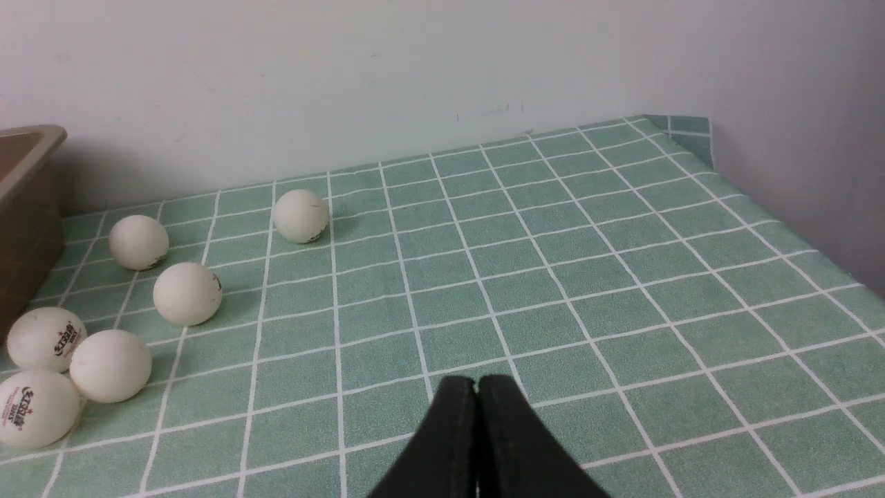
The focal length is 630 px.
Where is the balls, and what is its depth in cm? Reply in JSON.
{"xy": [187, 294], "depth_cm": 39.0}
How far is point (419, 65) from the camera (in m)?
0.55
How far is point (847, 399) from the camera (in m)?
0.31
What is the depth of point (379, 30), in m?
0.52
